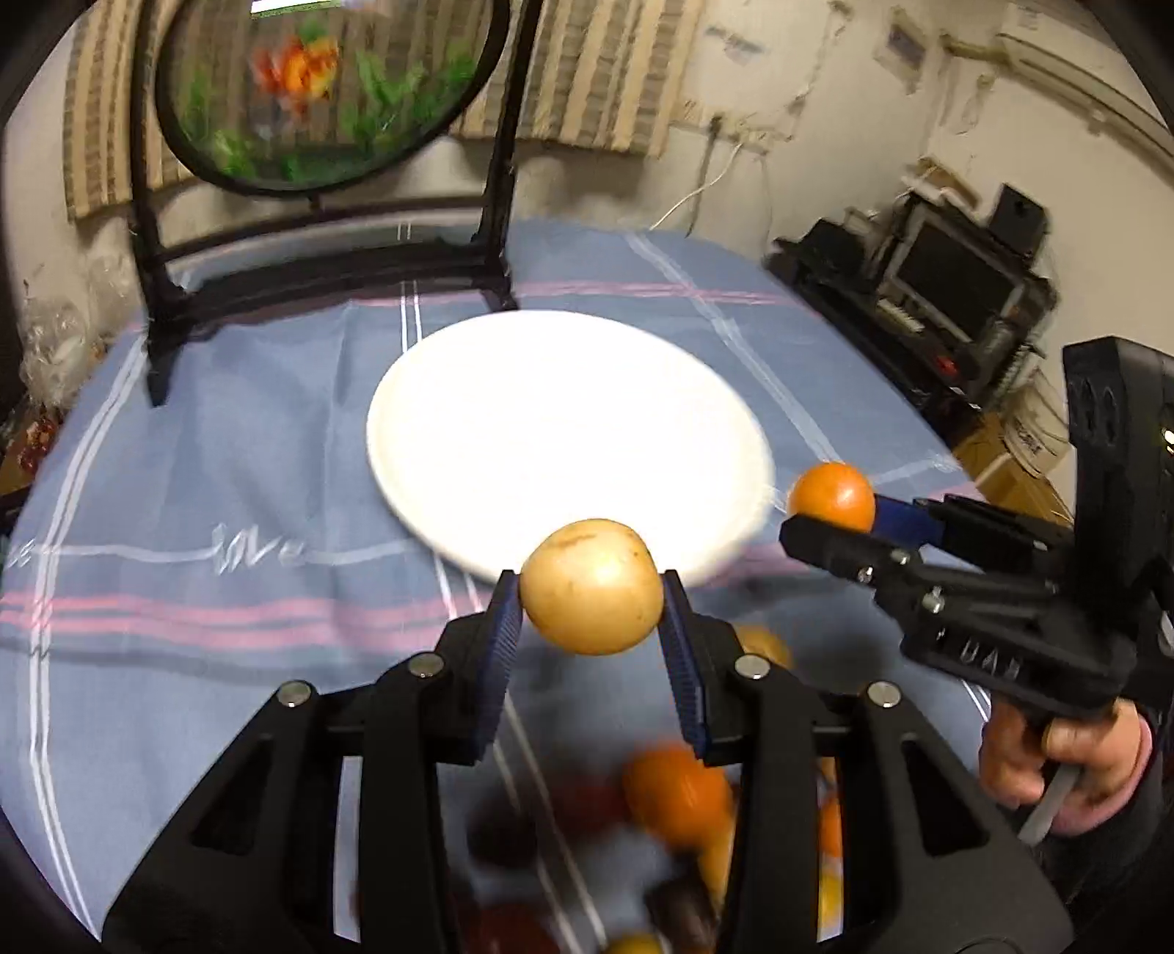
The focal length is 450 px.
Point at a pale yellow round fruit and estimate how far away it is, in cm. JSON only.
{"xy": [593, 591], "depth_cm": 10.1}
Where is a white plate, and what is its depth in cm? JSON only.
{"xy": [515, 425], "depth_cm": 30.2}
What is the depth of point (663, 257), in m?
0.55
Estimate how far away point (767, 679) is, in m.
0.07
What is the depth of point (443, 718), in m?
0.07
